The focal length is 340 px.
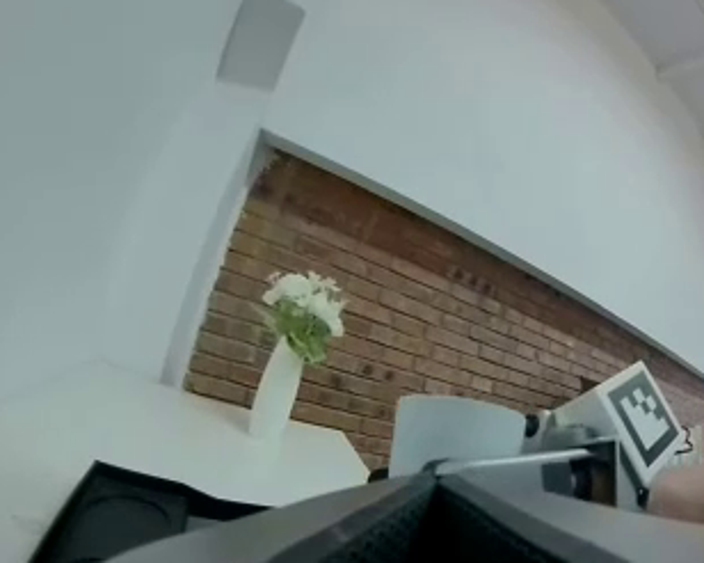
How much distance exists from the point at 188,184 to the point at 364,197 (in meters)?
0.50

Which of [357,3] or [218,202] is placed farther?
[357,3]

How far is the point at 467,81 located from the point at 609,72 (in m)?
0.92

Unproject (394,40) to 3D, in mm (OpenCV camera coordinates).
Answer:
(97, -739, 953)

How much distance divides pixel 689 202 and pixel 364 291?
197.5 cm

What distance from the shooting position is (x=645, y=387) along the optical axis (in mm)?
158

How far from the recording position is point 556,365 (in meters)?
1.23

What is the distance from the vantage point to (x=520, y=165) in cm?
105.3

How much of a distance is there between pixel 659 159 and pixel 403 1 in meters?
1.49

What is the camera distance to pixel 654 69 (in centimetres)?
137.9

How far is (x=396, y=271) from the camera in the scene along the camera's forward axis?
1.07 m

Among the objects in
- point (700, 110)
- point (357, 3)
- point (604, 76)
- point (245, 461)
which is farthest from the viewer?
point (700, 110)

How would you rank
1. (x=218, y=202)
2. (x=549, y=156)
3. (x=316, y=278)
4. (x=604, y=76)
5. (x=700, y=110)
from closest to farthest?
(x=316, y=278) < (x=218, y=202) < (x=549, y=156) < (x=604, y=76) < (x=700, y=110)

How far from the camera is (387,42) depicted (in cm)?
94.6

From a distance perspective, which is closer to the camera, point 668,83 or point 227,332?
point 227,332

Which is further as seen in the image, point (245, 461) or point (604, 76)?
point (604, 76)

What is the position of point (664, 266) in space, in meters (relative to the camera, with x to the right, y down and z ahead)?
(1.523, -0.110, 1.276)

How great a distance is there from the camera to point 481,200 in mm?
1009

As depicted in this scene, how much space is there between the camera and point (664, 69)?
4.405ft

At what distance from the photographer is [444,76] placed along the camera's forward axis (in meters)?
0.99

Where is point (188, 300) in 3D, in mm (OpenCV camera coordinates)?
(-375, 40, 789)

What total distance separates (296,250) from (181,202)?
339mm

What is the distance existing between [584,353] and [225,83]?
162.1 centimetres
